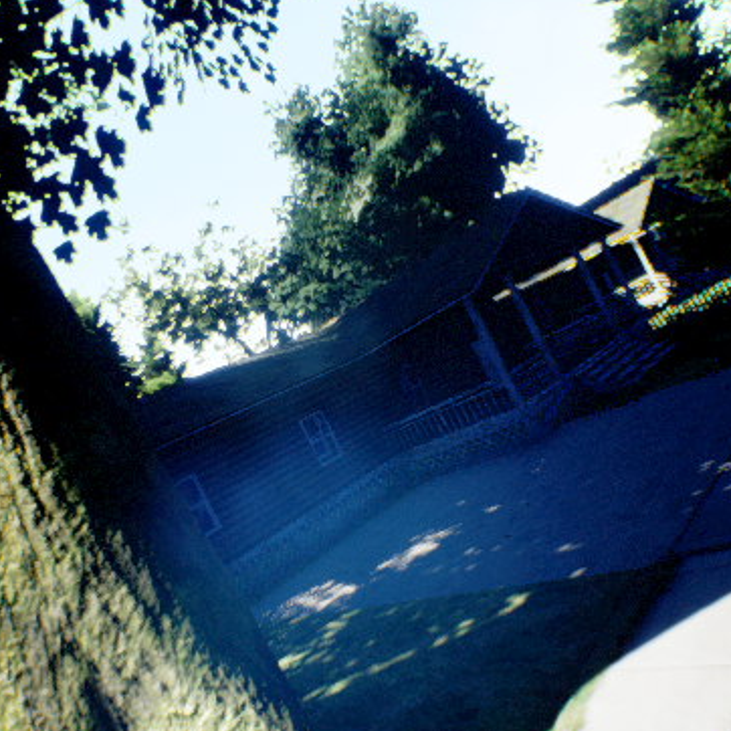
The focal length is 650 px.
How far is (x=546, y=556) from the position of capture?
377 inches

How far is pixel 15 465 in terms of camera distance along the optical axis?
18.2ft

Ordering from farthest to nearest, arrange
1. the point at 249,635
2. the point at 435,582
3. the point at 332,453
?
the point at 332,453 > the point at 435,582 > the point at 249,635

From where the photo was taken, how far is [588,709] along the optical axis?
5.42 metres

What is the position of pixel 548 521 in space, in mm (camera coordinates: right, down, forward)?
(2998, 2660, 11063)

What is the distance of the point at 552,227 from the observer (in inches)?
911

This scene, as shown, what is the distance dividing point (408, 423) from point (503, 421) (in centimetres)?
454

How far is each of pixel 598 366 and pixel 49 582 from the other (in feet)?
60.9

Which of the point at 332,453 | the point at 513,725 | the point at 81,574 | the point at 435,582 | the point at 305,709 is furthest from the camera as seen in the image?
the point at 332,453

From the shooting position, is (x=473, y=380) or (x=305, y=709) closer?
(x=305, y=709)

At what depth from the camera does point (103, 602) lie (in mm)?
5265

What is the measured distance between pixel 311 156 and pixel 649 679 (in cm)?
5189

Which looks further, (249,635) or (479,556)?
(479,556)

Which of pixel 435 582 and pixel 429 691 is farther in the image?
pixel 435 582

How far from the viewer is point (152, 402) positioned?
19.9 meters

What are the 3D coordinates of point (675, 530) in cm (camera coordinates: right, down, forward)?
(383, 210, 848)

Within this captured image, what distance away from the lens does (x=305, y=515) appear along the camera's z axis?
1769 centimetres

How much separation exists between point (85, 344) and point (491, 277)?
14381 millimetres

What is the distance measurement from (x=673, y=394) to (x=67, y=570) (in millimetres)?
14486

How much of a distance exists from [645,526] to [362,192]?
1661 inches

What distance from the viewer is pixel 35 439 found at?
5568 millimetres

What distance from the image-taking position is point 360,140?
50.4 m

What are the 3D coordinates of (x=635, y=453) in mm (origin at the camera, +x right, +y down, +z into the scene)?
(4964, 1709, 12710)
